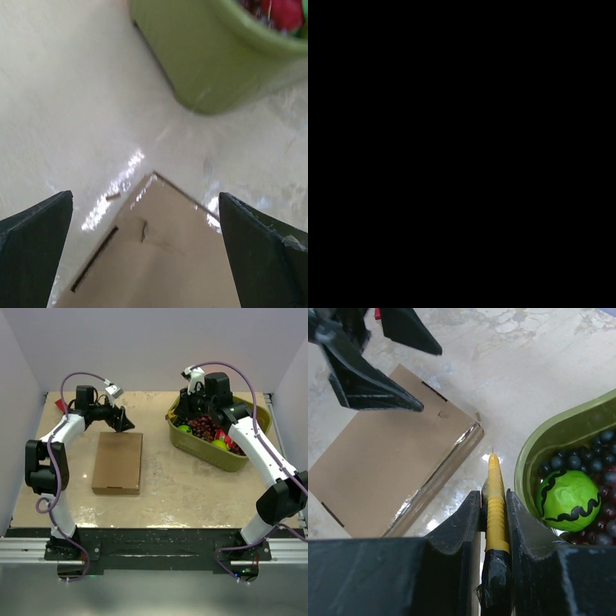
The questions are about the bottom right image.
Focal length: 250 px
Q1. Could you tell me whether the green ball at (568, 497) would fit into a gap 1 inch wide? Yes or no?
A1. no

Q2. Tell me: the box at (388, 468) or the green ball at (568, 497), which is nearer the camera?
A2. the green ball

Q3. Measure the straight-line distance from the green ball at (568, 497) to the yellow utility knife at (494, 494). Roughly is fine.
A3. 7 inches

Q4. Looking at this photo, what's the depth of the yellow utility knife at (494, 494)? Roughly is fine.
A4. 5 inches

